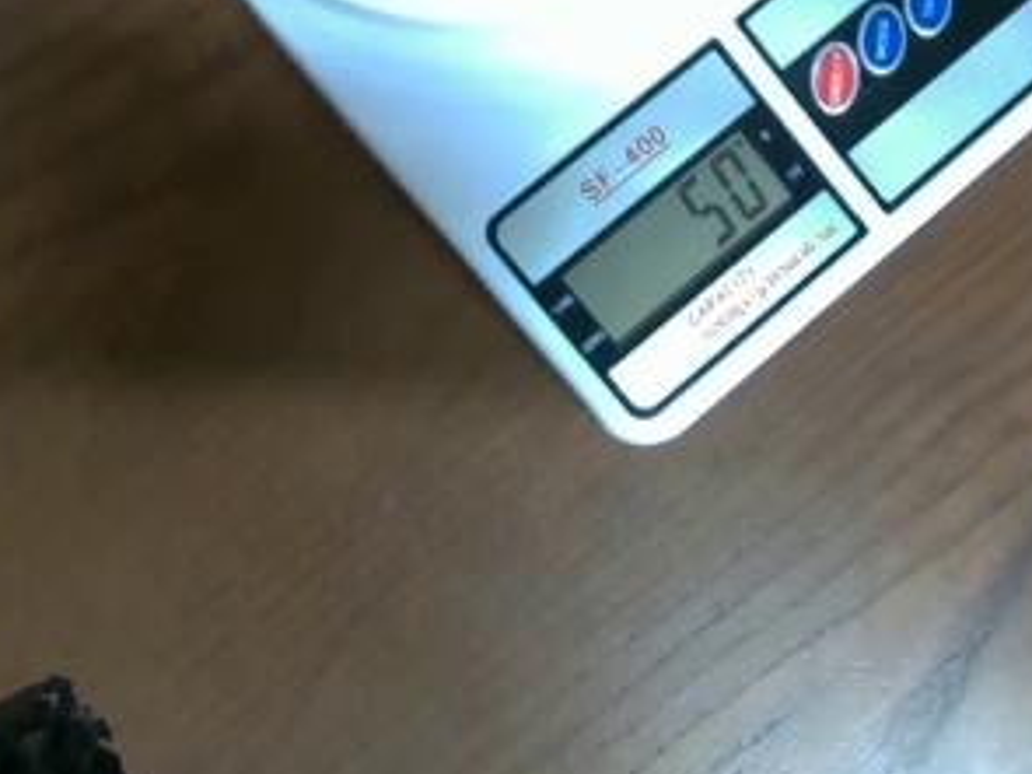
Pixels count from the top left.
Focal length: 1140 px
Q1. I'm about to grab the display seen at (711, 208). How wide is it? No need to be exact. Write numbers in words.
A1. Two centimetres.

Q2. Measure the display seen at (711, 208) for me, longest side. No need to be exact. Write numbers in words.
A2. Five centimetres.

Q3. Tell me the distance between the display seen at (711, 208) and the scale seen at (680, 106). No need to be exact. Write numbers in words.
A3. Two centimetres.

